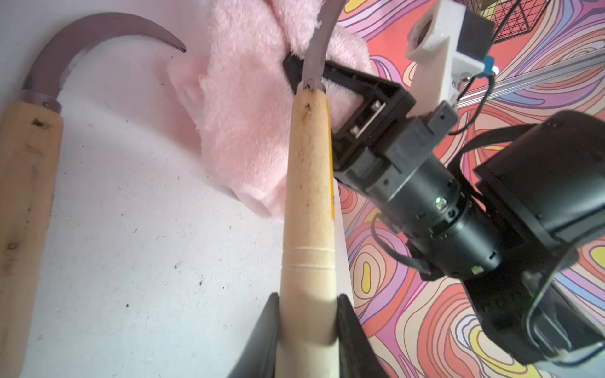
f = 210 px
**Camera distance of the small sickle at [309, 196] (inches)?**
3.5 inches.

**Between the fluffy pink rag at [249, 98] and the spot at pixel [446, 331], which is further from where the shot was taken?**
The spot at pixel [446, 331].

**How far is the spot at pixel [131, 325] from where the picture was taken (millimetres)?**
150 millimetres.

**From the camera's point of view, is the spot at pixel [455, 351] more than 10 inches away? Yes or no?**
Yes.

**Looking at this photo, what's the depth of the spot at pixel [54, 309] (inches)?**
4.7 inches.

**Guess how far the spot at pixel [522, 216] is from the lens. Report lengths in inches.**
5.3 inches.

